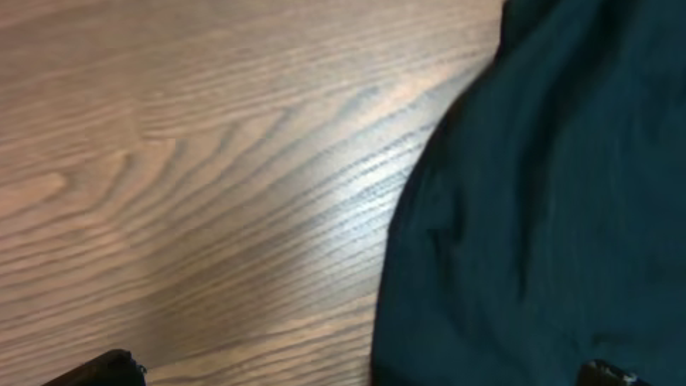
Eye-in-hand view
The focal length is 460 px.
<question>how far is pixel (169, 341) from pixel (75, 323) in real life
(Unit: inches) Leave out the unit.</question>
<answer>2.1</answer>
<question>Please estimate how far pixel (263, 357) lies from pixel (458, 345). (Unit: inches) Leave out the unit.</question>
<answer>4.5</answer>
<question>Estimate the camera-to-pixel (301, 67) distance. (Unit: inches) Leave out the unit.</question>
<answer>10.9</answer>
